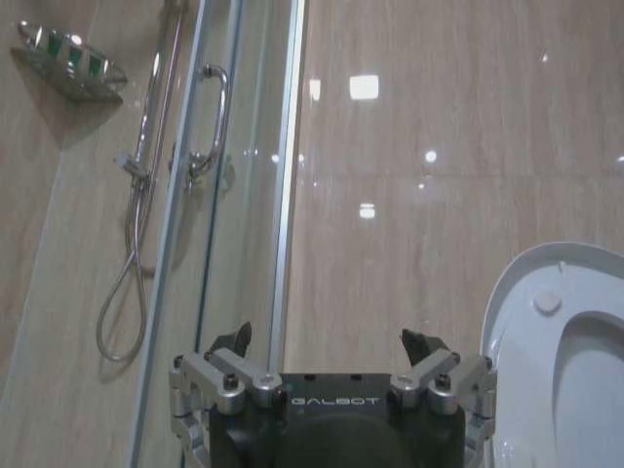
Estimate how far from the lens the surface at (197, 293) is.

0.462 m.

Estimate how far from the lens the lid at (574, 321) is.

0.512 m.

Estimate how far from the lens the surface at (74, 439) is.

0.840 m.

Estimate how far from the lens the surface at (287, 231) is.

0.875 m.

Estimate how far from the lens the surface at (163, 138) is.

1.019 m.

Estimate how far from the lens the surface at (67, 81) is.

1.056 m.

